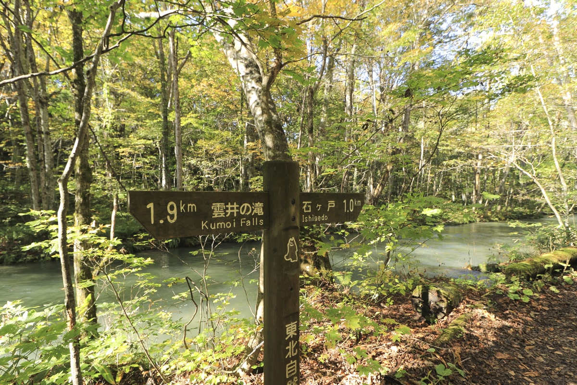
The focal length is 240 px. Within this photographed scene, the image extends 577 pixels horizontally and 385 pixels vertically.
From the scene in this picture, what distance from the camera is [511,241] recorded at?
9.85 m

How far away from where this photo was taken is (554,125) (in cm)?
740

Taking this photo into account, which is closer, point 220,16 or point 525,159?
point 220,16

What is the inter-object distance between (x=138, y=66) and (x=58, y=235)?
15.2m

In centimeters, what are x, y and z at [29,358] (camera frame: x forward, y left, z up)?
(320, 339, -217)

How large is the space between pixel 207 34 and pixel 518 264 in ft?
23.4

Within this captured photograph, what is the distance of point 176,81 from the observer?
7.67m

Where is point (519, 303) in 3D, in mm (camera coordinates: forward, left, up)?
(3547, -3352, -1615)

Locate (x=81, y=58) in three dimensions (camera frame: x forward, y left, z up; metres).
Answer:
(2.53, 2.14, 1.38)

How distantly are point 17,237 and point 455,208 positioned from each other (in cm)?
1210

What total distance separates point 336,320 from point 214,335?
1.17 meters

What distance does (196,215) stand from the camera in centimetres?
114

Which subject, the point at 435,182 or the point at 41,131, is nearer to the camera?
the point at 41,131

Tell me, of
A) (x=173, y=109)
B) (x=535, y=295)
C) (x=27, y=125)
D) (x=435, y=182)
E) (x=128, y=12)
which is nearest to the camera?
(x=128, y=12)

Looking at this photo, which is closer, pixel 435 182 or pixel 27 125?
pixel 27 125

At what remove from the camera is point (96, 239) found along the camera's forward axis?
2.30m

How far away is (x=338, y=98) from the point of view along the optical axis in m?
13.3

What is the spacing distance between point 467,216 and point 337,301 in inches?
81.7

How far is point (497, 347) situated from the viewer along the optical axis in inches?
102

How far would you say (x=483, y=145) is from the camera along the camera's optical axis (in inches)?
370

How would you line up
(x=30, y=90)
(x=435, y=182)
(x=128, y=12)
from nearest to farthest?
(x=128, y=12)
(x=30, y=90)
(x=435, y=182)

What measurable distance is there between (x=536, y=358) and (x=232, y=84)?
955 centimetres

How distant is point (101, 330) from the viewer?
3738 mm
